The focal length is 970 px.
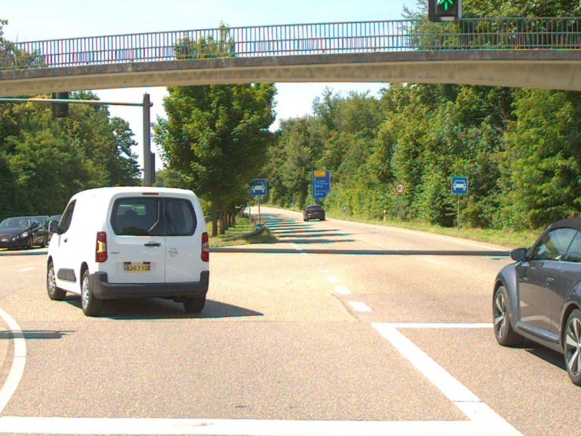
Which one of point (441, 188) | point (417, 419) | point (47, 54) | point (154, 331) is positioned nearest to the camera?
point (417, 419)

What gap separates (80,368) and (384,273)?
48.2 ft

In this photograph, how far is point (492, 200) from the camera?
170 ft

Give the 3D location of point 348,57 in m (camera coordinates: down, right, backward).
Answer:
(-5.02, 1.90, -31.78)

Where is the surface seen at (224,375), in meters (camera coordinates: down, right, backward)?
(1.39, -0.61, -9.07)

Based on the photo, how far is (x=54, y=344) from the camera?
36.1 ft

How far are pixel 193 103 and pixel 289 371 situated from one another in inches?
1423

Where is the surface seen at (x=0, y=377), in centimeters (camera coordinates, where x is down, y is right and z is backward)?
(139, -265, -887)

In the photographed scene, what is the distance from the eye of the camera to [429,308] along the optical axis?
1535 cm

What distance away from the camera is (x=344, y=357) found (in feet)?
33.4

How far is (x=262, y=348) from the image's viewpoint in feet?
35.4

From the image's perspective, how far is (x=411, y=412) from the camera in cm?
742

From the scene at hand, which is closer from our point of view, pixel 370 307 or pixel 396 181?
pixel 370 307

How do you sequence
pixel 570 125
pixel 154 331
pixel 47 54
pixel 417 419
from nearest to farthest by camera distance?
pixel 417 419 → pixel 154 331 → pixel 47 54 → pixel 570 125

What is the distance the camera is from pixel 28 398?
7697 millimetres

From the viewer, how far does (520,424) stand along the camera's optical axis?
7129 millimetres

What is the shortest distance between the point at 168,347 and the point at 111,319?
10.3ft

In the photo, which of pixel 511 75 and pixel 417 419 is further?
pixel 511 75

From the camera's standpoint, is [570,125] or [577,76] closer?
[577,76]

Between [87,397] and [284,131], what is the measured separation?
125 ft

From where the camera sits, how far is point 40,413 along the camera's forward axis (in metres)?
7.24

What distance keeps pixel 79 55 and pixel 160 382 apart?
30.4 metres

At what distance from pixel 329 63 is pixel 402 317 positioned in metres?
18.9
